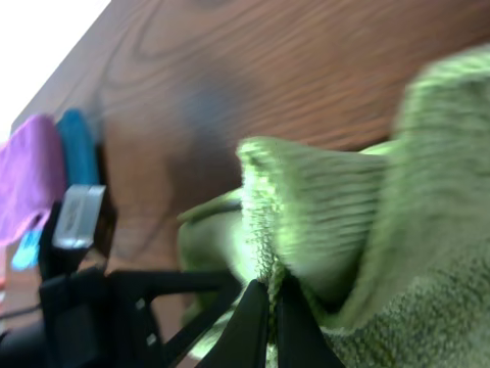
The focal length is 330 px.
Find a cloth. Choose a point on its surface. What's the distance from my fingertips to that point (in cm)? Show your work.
Where the fingertips would meet: at (270, 304), depth ≈ 9.5 cm
Cloth: at (19, 188), depth ≈ 36.4 cm
Ahead = object depth - fingertip depth = 36.4 - 9.5 = 26.9 cm
Right of the fingertips ≈ -27.9 cm
Down from the fingertips ≈ -2.8 cm
Straight-line distance = sqrt(ahead^2 + right^2 + down^2) = sqrt(26.9^2 + (-27.9)^2 + (-2.8)^2) = 38.9 cm
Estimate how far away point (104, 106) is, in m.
0.407
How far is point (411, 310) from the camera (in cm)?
11.2
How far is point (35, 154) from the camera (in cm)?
36.0
